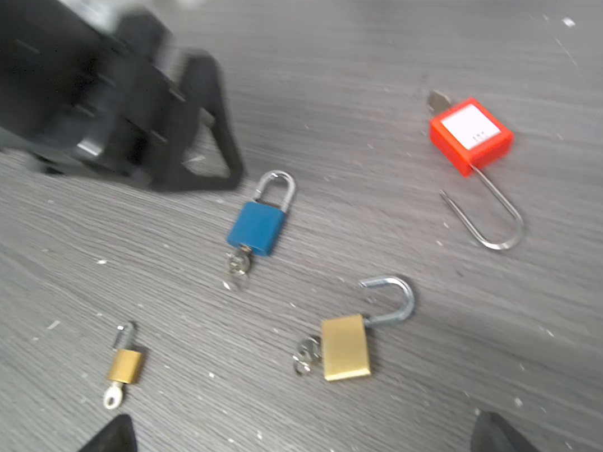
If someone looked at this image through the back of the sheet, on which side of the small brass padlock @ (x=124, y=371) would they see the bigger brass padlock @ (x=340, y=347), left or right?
left
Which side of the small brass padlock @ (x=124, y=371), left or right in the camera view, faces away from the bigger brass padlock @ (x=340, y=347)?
left
